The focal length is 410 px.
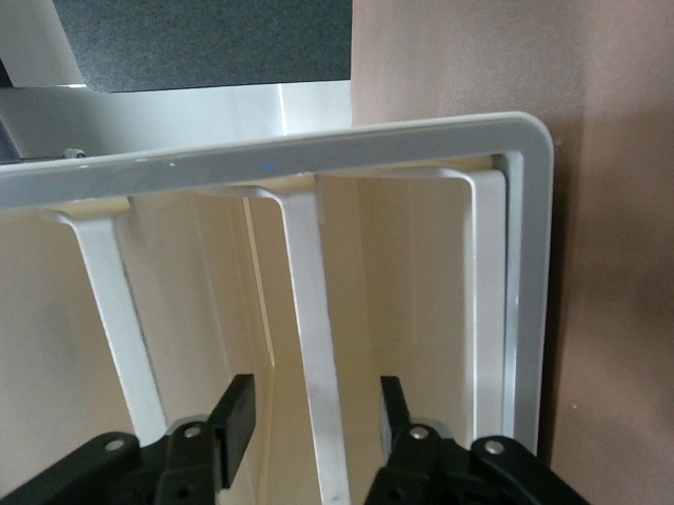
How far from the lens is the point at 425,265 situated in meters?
0.214

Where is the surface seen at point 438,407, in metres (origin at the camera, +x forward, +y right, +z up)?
(0.221, 0.053, -0.082)

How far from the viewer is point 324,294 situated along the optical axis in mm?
147

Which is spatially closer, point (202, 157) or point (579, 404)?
point (202, 157)

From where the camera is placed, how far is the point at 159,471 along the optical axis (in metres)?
0.107

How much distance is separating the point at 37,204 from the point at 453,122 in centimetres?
13.1

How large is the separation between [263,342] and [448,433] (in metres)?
0.343

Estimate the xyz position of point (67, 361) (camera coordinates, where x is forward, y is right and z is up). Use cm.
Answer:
(19.6, -13.2, -5.1)

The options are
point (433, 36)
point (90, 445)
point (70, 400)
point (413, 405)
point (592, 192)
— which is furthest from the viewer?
point (413, 405)

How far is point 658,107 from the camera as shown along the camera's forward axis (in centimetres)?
10.5

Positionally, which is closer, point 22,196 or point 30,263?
point 22,196

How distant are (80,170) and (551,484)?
15.2cm

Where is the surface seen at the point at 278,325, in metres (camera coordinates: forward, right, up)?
(0.514, -0.078, -0.086)

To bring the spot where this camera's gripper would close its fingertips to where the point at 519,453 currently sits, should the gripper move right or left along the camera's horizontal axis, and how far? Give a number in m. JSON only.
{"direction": "right", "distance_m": 0.057}

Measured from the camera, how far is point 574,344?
147 millimetres

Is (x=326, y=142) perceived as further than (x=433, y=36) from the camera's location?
No

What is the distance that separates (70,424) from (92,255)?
0.372 feet

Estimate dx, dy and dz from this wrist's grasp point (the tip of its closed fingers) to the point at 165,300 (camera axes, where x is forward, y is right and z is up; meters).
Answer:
(0.004, -0.062, 0.044)

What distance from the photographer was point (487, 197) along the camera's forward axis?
0.143 metres

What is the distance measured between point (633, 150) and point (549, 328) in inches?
2.98

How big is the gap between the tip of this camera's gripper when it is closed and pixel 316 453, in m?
0.018

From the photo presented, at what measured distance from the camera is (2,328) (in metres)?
0.164

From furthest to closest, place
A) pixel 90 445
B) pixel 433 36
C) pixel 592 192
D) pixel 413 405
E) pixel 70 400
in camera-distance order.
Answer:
pixel 413 405 > pixel 433 36 > pixel 70 400 > pixel 592 192 > pixel 90 445

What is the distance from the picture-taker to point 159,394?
150 millimetres

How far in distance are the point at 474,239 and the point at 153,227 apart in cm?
12.4

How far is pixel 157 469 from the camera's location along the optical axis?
10.8cm

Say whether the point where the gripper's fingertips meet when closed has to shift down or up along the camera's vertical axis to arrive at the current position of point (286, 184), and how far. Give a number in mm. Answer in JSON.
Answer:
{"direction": "up", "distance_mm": 86}
